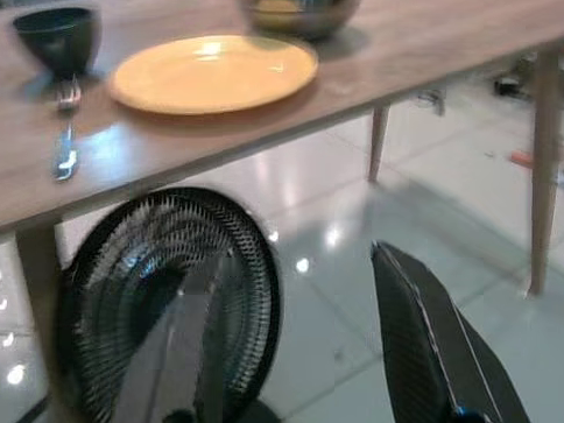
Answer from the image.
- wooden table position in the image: [411, 28]
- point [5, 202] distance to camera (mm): 323
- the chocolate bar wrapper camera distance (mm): Chocolate bar wrapper not found
